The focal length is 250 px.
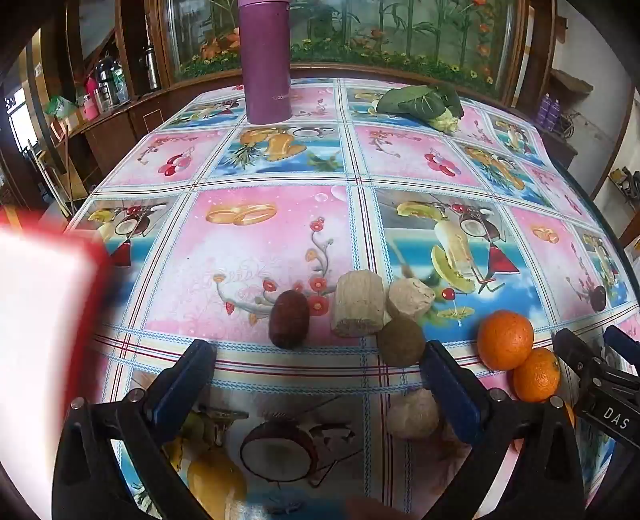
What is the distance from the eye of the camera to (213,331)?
11.9 centimetres

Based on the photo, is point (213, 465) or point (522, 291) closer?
point (213, 465)

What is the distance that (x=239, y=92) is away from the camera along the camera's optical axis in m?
0.366

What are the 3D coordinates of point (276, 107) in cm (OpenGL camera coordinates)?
(-5.4, 21.3, -26.8)

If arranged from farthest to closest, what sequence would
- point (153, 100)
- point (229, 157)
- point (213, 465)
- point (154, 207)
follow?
point (153, 100) → point (229, 157) → point (154, 207) → point (213, 465)

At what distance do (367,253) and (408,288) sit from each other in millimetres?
39

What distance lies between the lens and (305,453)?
0.085 metres

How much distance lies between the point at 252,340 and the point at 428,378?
0.086 meters

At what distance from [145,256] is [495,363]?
22.8cm

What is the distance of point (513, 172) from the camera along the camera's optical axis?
0.807 feet

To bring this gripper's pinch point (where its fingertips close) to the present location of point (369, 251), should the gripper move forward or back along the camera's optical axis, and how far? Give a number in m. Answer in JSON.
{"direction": "forward", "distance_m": 0.021}

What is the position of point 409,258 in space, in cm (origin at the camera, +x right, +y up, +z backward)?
(5.8, 0.8, -14.9)

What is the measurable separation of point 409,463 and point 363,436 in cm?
2.7

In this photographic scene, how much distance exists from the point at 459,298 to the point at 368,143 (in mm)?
198

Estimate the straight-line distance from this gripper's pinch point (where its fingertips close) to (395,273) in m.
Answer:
0.058

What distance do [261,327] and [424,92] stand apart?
1.269 ft

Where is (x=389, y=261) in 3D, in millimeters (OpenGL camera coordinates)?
(44, 6, -147)

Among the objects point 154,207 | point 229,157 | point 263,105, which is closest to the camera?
point 154,207

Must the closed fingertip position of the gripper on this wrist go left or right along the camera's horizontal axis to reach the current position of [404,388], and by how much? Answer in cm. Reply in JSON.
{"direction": "right", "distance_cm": 4.1}

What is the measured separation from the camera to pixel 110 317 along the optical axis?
0.119 m

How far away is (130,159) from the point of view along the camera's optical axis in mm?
230

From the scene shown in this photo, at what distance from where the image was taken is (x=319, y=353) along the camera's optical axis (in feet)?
0.375

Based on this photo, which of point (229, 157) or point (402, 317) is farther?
point (229, 157)

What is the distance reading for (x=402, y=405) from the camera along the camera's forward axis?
0.296 feet

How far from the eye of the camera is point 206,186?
19.5 cm

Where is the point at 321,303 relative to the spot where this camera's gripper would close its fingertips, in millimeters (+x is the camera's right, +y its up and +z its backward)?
(2, 18, 0)

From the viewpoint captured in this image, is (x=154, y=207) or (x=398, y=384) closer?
(x=398, y=384)
